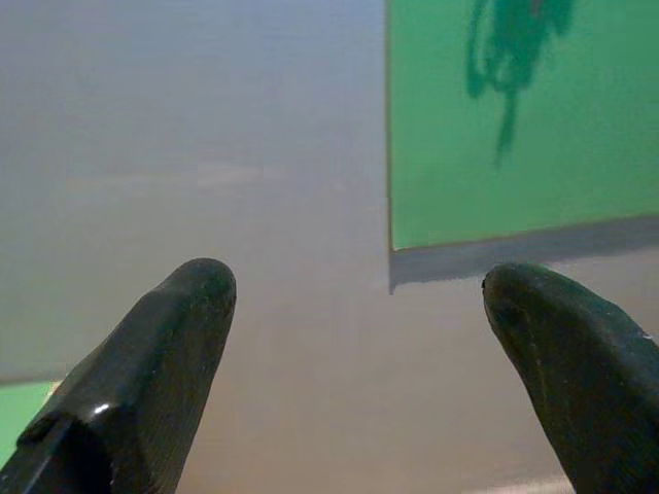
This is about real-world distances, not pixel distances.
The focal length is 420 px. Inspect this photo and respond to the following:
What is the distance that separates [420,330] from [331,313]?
107 mm

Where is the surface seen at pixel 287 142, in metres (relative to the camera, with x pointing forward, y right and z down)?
(0.340, -0.037, -0.084)

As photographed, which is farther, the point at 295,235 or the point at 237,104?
the point at 295,235

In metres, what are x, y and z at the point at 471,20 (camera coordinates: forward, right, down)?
(0.286, 0.095, -0.155)

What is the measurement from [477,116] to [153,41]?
0.798 feet

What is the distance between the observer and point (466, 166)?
1.165 feet

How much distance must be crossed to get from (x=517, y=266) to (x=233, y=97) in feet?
0.911

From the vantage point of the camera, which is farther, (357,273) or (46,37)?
(357,273)

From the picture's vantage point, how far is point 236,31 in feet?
0.945

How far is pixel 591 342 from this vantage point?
2.62 inches

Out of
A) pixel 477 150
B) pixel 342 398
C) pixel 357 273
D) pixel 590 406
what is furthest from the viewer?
pixel 342 398

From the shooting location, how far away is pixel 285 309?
0.448m

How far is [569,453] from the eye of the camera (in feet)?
0.241

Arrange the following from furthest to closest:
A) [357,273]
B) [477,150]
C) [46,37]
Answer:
[357,273]
[477,150]
[46,37]

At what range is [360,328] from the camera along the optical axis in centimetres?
47.3

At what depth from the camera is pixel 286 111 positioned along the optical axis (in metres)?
0.324

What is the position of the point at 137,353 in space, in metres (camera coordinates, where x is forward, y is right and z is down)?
(0.061, -0.029, 0.016)

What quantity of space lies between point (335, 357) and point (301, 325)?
0.220 feet

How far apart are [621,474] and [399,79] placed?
29.0 centimetres

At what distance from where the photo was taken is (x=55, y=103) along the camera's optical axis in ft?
1.007

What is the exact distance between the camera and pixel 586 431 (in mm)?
68

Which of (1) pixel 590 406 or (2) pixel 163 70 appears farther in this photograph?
(2) pixel 163 70

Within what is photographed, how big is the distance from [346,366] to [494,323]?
42.7cm
